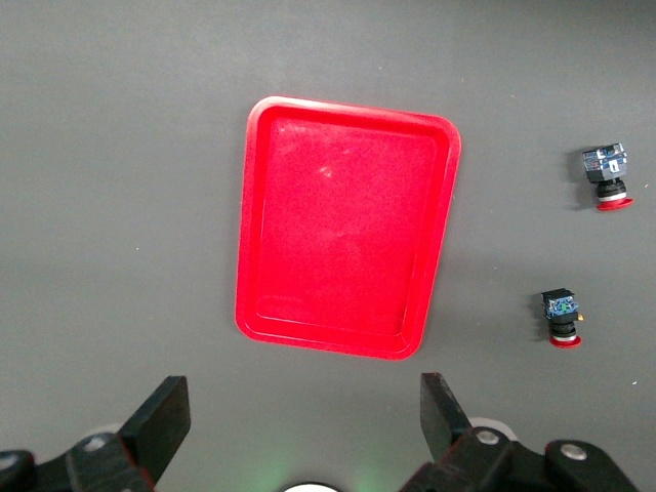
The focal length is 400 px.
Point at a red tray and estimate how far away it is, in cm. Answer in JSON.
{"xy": [349, 227], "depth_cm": 54.6}
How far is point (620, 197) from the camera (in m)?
0.481
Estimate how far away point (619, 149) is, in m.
0.474
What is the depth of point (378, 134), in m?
0.510
